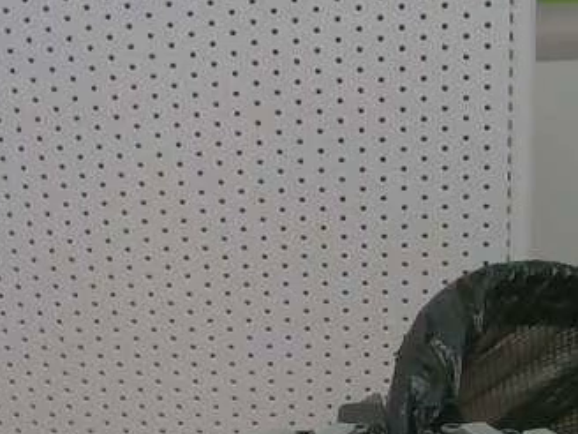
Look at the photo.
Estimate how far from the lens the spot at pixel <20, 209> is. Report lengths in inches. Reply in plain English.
The camera is 24.7 inches from the spot at pixel <20, 209>.
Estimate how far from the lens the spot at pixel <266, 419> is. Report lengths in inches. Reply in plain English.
The camera is 24.4 inches from the spot at pixel <266, 419>.
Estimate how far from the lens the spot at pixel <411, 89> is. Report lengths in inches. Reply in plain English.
The camera is 22.1 inches from the spot at pixel <411, 89>.
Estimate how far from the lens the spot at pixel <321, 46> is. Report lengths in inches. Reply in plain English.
The camera is 22.4 inches from the spot at pixel <321, 46>.
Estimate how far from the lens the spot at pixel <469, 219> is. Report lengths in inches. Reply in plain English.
The camera is 22.3 inches from the spot at pixel <469, 219>.
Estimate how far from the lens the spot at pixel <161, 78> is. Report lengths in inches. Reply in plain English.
The camera is 23.3 inches from the spot at pixel <161, 78>.
